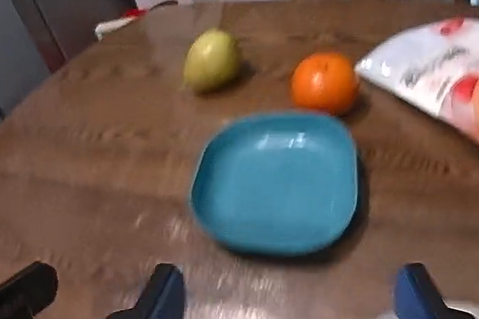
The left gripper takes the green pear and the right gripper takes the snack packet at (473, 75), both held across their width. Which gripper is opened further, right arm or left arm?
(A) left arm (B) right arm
(B)
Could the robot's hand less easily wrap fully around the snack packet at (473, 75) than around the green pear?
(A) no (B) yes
(B)
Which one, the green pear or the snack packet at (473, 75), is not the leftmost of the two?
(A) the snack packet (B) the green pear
(A)
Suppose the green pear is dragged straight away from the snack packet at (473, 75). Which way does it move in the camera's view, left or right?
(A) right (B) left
(B)
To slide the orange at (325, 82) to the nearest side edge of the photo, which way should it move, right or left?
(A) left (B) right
(B)
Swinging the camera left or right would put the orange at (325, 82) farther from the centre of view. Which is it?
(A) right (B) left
(B)
